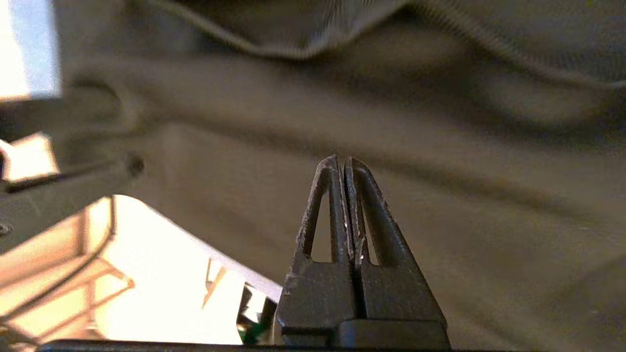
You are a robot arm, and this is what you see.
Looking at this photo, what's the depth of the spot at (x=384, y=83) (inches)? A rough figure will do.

Close to 7 in.

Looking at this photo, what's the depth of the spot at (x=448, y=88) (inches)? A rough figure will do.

Close to 7 in.

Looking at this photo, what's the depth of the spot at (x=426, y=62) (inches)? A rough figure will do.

Close to 7 in.

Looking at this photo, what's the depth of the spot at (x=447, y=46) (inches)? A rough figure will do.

Close to 7 in.

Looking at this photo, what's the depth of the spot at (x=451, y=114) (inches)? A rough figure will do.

Close to 7 in.

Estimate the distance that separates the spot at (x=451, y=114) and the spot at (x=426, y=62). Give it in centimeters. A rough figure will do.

About 3 cm.

